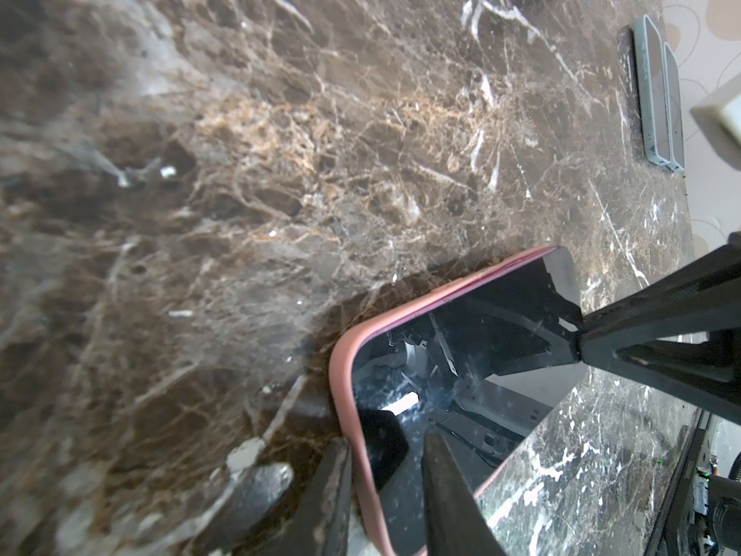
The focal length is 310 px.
Question: lateral/vertical alignment correction for the soft pink silicone phone case at [456, 288]
Report lengths in mm. Number only. Count right and down as positive.
Answer: (28, -31)

Question: how far in front of the tool tip is the soft pink silicone phone case at [456, 288], along the approach
Report lengths in mm. Number only.
Answer: 44

